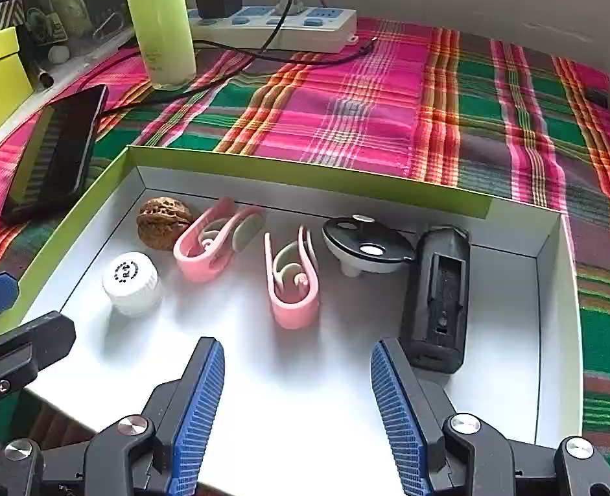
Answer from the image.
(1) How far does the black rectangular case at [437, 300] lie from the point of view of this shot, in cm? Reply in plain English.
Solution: The black rectangular case at [437, 300] sits 15.5 cm from the camera.
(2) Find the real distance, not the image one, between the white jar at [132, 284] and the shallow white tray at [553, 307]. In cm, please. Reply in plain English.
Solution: Measured in 3D, the distance from the white jar at [132, 284] to the shallow white tray at [553, 307] is 19.2 cm.
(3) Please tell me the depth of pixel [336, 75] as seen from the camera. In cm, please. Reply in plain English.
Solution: From the viewpoint of this photo, pixel [336, 75] is 31.8 cm away.
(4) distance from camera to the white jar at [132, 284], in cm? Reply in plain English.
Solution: The depth of the white jar at [132, 284] is 17.2 cm.
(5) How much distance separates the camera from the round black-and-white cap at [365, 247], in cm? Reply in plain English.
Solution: Seen from the camera, the round black-and-white cap at [365, 247] lies at a depth of 17.0 cm.
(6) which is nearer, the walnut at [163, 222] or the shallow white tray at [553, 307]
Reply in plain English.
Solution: Checking the walnut at [163, 222] against the shallow white tray at [553, 307], the one with less depth is the shallow white tray.
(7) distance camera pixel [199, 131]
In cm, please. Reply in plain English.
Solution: The estimated depth of pixel [199, 131] from the camera is 27.8 cm.
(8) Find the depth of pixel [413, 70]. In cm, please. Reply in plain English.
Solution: The distance from the camera to pixel [413, 70] is 32.7 cm.
